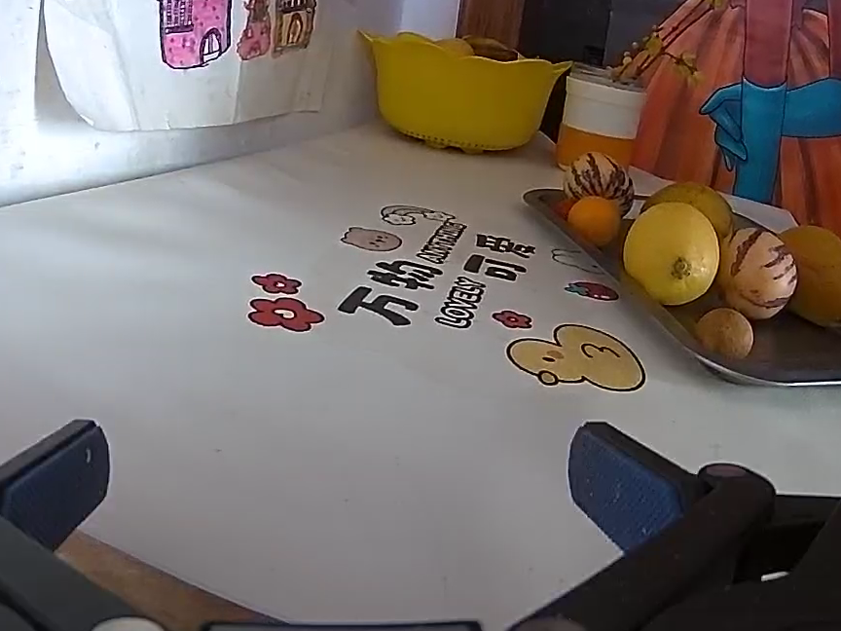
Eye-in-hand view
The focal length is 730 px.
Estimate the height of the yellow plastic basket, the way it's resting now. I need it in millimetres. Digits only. 93
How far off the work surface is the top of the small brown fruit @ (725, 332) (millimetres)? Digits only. 23
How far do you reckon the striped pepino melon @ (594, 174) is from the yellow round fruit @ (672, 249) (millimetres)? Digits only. 153
